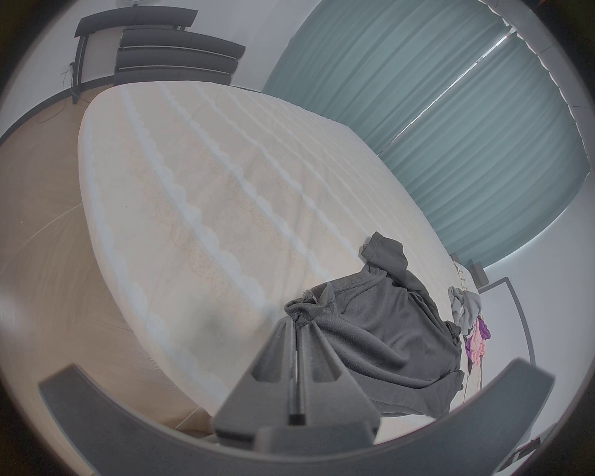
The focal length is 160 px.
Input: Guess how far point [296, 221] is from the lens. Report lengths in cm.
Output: 20.0 cm
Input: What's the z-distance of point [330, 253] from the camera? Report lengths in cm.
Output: 20.6 cm
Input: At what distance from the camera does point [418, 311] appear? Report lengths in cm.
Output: 25.3 cm
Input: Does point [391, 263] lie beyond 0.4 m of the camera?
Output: no
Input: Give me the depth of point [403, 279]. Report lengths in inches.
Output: 9.6 in
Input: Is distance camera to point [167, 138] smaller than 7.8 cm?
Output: no
